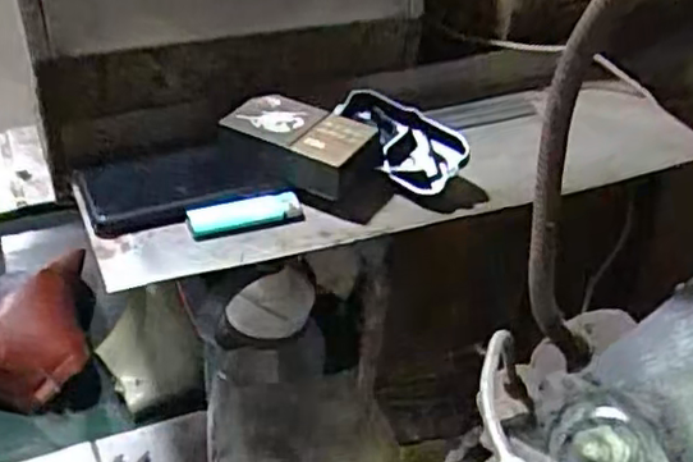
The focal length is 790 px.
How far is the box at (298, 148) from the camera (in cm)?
58.6
